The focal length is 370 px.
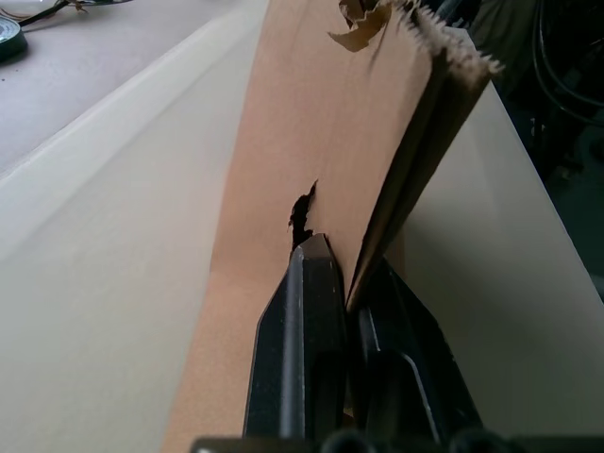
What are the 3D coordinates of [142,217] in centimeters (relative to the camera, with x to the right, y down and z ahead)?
(-9.2, -0.8, 21.6)

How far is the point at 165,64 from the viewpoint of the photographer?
366mm

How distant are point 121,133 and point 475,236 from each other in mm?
263

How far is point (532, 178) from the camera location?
0.292m

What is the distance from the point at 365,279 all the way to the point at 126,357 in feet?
0.431

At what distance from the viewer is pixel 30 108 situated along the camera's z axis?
0.946 feet

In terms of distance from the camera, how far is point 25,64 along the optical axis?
1.100 feet

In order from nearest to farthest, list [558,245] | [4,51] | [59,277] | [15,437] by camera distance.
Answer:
[15,437] → [59,277] → [558,245] → [4,51]

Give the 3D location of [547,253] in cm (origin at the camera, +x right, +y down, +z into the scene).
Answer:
(15.9, 1.4, 23.5)

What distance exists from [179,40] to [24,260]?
0.326 meters

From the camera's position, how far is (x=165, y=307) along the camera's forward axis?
0.571 ft

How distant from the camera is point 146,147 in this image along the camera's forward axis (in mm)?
268

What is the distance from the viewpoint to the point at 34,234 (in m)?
0.199

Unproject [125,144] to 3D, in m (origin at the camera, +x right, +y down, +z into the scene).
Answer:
(-0.127, -0.063, 0.267)

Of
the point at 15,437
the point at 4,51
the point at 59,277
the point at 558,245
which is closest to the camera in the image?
the point at 15,437

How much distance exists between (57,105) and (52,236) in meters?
0.154

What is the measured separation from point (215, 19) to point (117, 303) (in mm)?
437

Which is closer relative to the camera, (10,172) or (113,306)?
(113,306)

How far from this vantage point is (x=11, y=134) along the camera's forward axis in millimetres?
262

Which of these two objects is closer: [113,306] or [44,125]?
[113,306]

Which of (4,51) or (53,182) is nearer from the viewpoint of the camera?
(53,182)

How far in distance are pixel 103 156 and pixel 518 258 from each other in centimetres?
28.3

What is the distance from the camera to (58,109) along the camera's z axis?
29.1 cm
